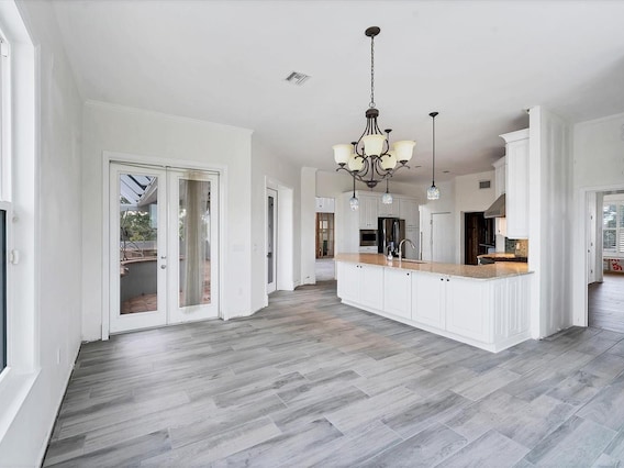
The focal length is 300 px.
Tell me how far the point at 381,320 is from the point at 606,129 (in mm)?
3943

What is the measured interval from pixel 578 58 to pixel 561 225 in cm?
236

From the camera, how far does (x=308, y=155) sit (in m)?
6.16

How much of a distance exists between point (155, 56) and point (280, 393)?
3116 mm

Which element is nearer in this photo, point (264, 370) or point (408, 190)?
point (264, 370)

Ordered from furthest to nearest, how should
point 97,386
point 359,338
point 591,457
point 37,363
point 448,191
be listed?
point 448,191, point 359,338, point 97,386, point 591,457, point 37,363

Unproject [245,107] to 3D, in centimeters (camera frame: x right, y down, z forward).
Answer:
(-84, -158, 375)

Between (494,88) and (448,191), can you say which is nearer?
(494,88)

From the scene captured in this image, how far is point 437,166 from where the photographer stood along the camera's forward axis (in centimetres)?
705

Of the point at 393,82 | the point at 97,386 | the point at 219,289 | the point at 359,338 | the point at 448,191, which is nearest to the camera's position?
the point at 97,386

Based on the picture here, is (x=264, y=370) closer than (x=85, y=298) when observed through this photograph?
Yes

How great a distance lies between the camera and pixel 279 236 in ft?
22.9

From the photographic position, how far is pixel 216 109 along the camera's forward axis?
3797mm

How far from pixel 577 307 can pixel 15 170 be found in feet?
20.5

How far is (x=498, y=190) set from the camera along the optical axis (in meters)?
5.94

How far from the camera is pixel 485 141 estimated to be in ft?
17.2

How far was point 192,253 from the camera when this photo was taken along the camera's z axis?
14.0 ft

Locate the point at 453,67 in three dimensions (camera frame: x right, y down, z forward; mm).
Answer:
(1302, -1545, 2900)

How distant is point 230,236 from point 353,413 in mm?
2994

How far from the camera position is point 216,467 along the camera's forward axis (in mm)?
1710

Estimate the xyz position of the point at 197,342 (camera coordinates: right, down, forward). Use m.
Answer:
(-1.38, 1.29, 3.57)

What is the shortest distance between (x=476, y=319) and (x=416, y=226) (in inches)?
233

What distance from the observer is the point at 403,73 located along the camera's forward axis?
2.97 meters
